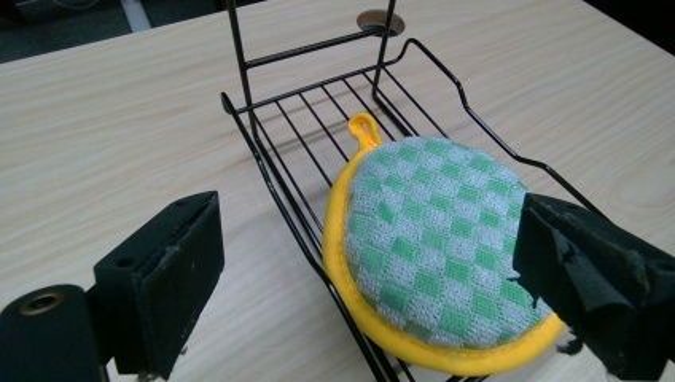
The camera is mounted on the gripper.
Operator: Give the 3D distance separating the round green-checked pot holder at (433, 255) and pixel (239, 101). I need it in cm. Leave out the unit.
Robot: 20.4
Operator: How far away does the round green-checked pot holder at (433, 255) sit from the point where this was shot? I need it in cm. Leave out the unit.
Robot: 14.5
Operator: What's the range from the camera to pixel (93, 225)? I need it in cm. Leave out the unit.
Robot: 21.4
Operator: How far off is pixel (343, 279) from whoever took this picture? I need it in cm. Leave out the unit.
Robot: 15.0
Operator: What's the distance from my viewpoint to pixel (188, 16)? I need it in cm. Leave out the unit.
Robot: 132.9
